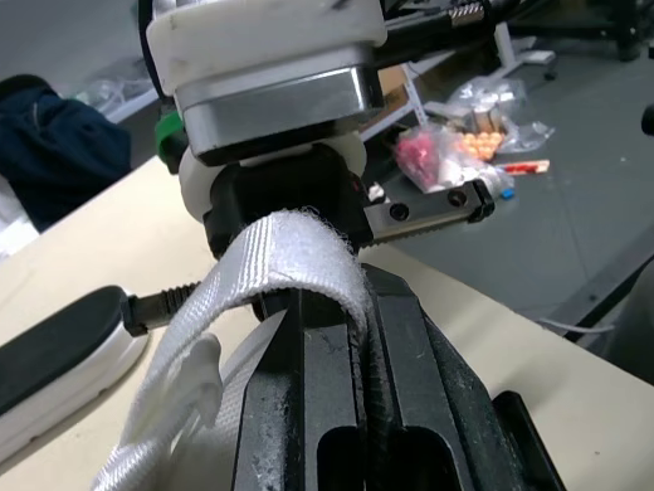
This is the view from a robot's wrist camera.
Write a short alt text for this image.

A white woven strap hangs over a black gripper above a cream-coloured table.

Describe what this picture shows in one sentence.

A close-up from a gripper-mounted camera shows a white fabric strap draped over black gripper parts above a pale tabletop, with plastic bags and other clutter on the grey floor behind.

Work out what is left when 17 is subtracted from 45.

28

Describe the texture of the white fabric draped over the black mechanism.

Woven and ribbed, with fuzzy parts

Of the two, the strap at (274, 248) and the point at (211, 212), which is closest to the camera?

The strap at (274, 248).

